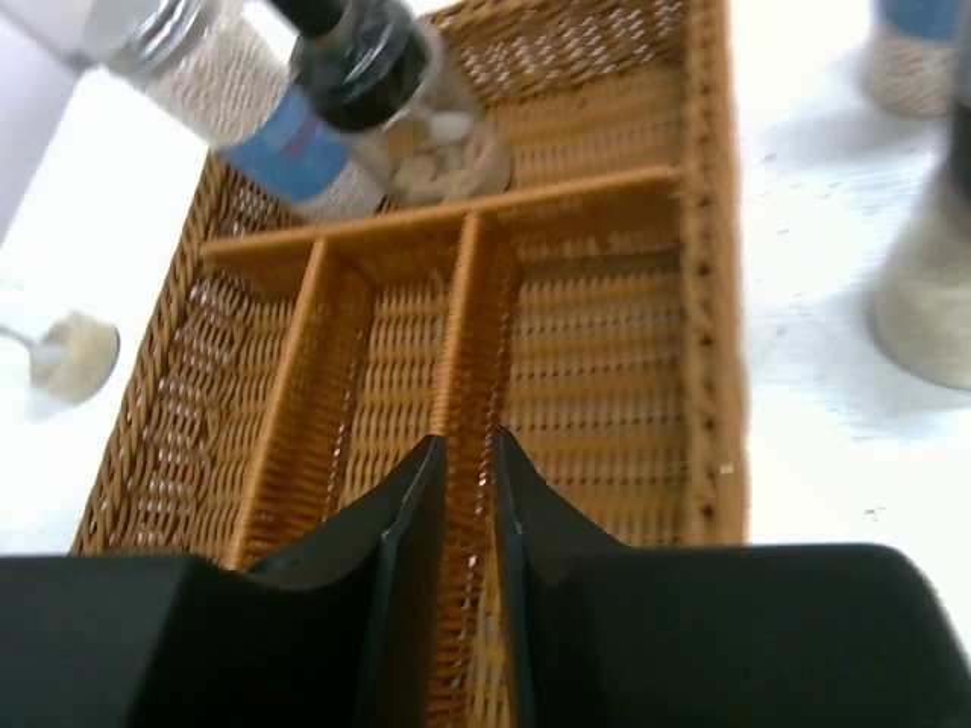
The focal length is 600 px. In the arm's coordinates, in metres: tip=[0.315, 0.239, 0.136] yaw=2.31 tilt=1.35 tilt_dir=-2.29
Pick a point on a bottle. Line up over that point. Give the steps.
Bottle: at (193, 53)
Where the gripper would land: (597, 527)
Error right in the image ≈ -0.113 m
Error up in the image ≈ 0.177 m
Image right, in the arm's axes = (cos(yaw), sin(yaw)) = (cos(2.31), sin(2.31)) = (-0.674, 0.739)
Image up, in the arm's axes = (-sin(yaw), cos(yaw)) = (-0.739, -0.674)
Move = error right × image right + error up × image up = -0.113 × (-0.674, 0.739) + 0.177 × (-0.739, -0.674) = (-0.055, -0.203) m
Target = tip + move = (0.315, 0.239) + (-0.055, -0.203) = (0.260, 0.036) m
Distance to move = √((-0.055)² + (-0.203)²) = 0.210 m
Lined up already (within 0.02 m)? 0.210 ≥ 0.02, so no
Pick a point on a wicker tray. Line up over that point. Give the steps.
Wicker tray: at (562, 310)
Where the gripper would land: (597, 527)
Error right in the image ≈ -0.005 m
Error up in the image ≈ 0.098 m
Image right, in the arm's axes = (cos(yaw), sin(yaw)) = (cos(2.31), sin(2.31)) = (-0.674, 0.739)
Image up, in the arm's axes = (-sin(yaw), cos(yaw)) = (-0.739, -0.674)
Move = error right × image right + error up × image up = -0.005 × (-0.674, 0.739) + 0.098 × (-0.739, -0.674) = (-0.069, -0.070) m
Target = tip + move = (0.315, 0.239) + (-0.069, -0.070) = (0.246, 0.169) m
Distance to move = √((-0.069)² + (-0.070)²) = 0.098 m
Lined up already (within 0.02 m)? 0.098 ≥ 0.02, so no
